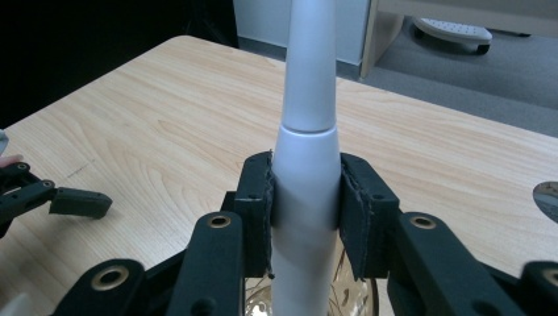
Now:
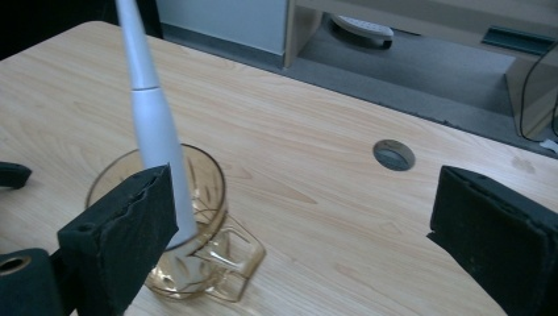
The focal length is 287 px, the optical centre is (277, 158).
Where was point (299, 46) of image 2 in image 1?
[377, 55]
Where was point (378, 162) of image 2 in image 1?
[545, 216]
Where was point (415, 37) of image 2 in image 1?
[520, 39]
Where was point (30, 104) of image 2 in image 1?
[118, 122]
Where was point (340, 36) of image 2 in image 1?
[423, 42]
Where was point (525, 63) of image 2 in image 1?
out of view
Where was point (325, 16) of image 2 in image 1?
[407, 21]
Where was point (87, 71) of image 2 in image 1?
[172, 87]
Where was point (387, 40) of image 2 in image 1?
[483, 44]
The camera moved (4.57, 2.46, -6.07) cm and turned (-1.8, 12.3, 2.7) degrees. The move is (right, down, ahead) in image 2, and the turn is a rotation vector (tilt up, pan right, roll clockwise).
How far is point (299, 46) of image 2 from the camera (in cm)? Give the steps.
Match in image 1: (377, 55)
Lens distortion: small
Without the rotation = (377, 55) rotated by (1.8, -12.3, -2.7) degrees = (308, 47)
Disparity in x = 308 - 299 = 9 px, too small to triangulate
Depth by eye: about 157.6 cm
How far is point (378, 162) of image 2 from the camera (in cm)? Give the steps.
Match in image 1: (545, 216)
Lens distortion: small
Without the rotation = (545, 216) rotated by (1.8, -12.3, -2.7) degrees = (449, 189)
Disparity in x = 449 - 378 = 71 px
Pixels from centre = 449 - 277 = 172 px
Depth = (focal length * move right - pixels from centre * move ahead) / disparity = (287 * 4.57 - 172 * (-6.07)) / 71 = (1311.59 - (-1044.04)) / 71 = 2355.63 / 71 = 33.2 cm
